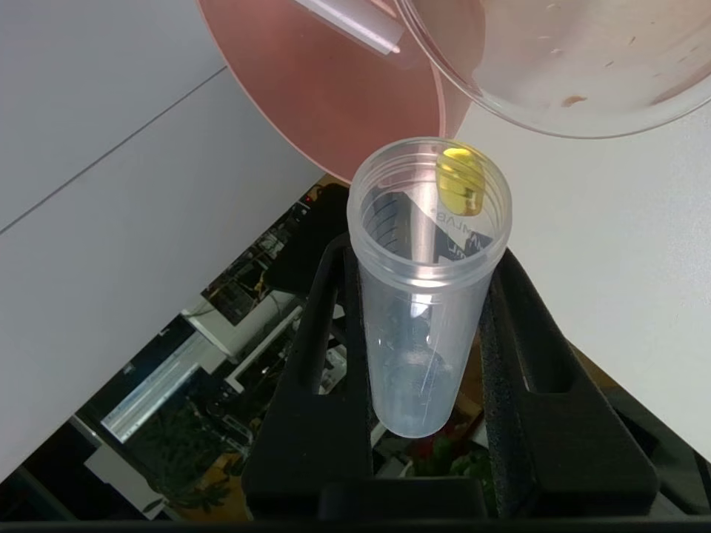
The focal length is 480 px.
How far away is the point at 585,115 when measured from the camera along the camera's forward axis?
0.346 feet

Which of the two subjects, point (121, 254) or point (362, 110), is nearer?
point (362, 110)

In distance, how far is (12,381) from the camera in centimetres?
47.1

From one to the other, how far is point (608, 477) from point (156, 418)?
2810 mm

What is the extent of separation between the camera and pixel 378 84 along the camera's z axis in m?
0.273

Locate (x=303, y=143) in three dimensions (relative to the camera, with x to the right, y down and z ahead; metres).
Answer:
(-0.030, -0.071, 0.278)

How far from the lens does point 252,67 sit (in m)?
0.267

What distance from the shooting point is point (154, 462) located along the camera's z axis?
245.8 cm

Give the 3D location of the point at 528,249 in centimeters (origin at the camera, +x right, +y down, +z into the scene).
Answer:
(12.4, -1.2, 33.6)

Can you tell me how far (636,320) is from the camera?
1.016 feet

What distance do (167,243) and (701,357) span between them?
498 mm

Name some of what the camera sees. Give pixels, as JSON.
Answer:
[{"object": "small yellow drop", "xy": [460, 181]}]

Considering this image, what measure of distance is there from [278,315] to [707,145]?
8.738 feet

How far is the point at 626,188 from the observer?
0.240 m

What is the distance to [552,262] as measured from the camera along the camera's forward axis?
0.327m

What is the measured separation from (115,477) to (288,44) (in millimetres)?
2564

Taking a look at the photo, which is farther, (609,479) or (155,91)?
(155,91)
